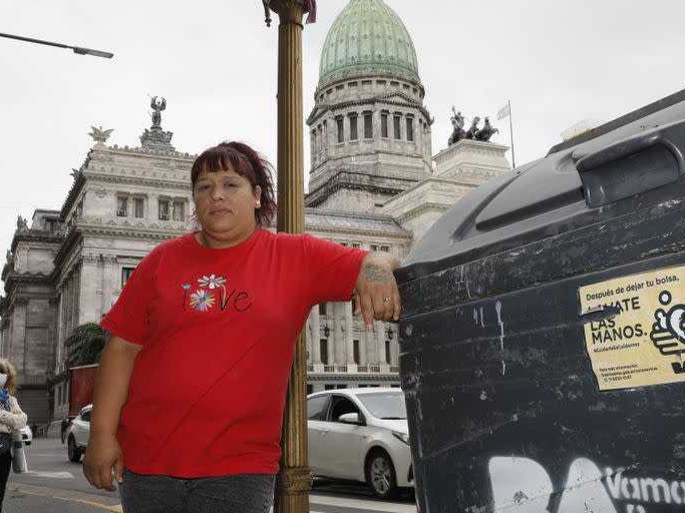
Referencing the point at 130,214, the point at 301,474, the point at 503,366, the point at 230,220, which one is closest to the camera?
the point at 503,366

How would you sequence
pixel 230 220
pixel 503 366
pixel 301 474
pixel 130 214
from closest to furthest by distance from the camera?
1. pixel 503 366
2. pixel 230 220
3. pixel 301 474
4. pixel 130 214

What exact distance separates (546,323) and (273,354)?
0.93 metres

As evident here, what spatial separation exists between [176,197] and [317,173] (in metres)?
28.5

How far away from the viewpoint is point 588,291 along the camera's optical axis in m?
2.07

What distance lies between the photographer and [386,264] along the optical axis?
2.57 meters

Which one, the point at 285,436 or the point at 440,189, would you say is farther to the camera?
the point at 440,189

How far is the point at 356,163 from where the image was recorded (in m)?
75.2

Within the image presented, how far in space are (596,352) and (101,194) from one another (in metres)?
52.0

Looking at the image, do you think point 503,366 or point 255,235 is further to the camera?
point 255,235

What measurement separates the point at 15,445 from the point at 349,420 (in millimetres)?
4197

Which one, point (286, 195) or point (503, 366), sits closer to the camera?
point (503, 366)

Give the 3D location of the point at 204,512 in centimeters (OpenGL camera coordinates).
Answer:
(-44, -82, -242)

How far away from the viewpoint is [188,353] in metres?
2.51

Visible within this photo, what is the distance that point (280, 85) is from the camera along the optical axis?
4.13 meters

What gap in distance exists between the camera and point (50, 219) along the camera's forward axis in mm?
71636

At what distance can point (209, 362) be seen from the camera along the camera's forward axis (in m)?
2.49

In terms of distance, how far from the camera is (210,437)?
8.06 ft

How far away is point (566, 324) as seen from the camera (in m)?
2.11

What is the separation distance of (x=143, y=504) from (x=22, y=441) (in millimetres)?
6207

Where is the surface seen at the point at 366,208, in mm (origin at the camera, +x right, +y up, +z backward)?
(2189, 4347, -69559)

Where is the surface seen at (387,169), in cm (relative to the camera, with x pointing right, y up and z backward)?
(440, 848, -7454)

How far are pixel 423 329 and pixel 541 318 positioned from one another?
49 cm
